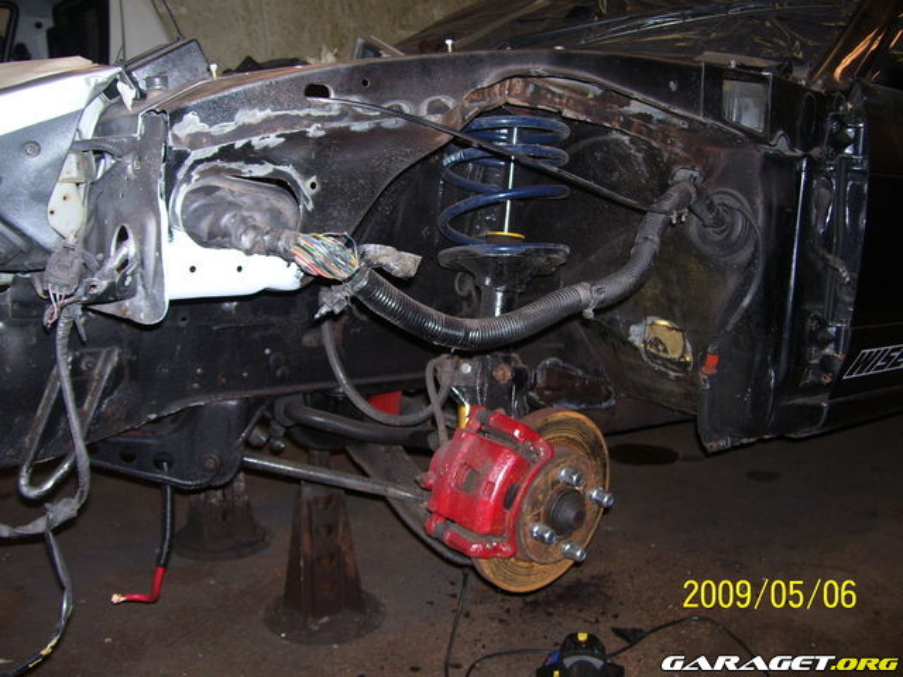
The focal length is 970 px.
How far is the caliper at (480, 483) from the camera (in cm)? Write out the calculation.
Edges: (507, 415), (455, 551)
Real span ≈ 19.1 cm
Span in the image = √((507 − 455)² + (551 − 415)²) = 146 px
Distance = focal length × real span ÷ span in the image = 970 × 19.1 ÷ 146 = 126.9 cm
